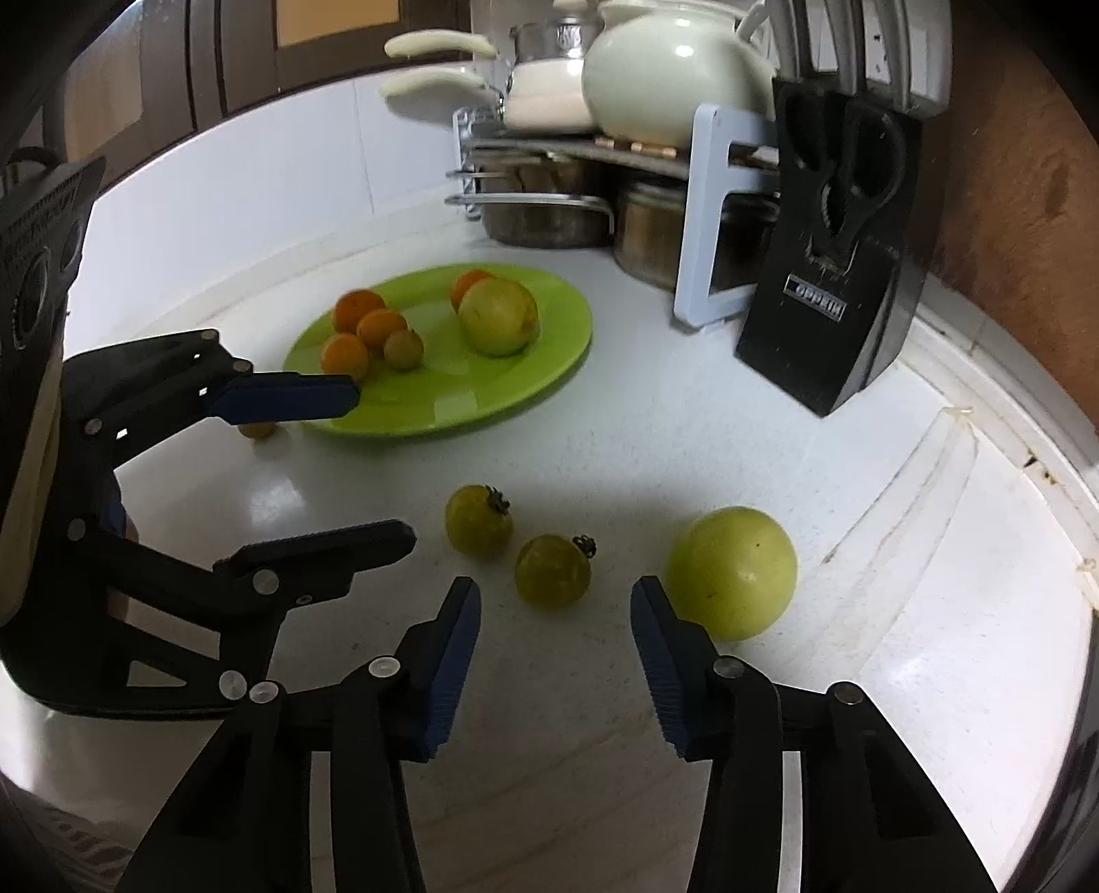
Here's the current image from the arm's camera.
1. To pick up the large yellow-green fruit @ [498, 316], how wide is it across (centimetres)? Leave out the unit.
4.9
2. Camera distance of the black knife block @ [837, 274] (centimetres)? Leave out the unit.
18.3
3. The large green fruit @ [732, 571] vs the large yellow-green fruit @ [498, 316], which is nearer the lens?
large green fruit
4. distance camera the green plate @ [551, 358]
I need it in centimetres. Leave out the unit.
24.1
